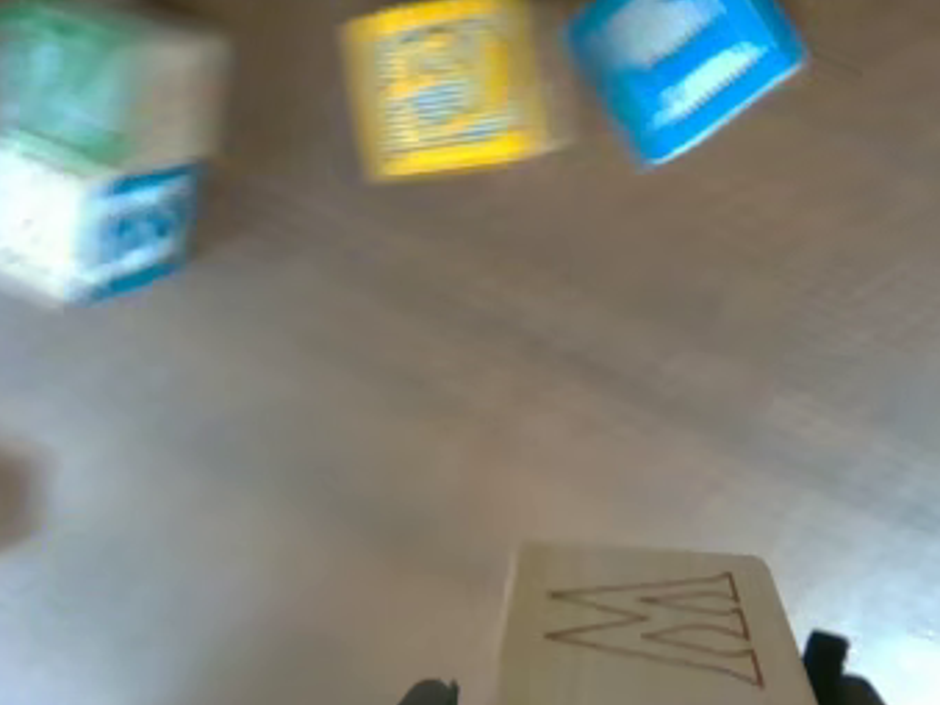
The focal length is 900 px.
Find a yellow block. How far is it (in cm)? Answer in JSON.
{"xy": [445, 62], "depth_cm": 17.4}
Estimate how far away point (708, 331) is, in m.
0.212
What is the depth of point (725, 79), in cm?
16.4
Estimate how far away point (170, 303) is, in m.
0.240
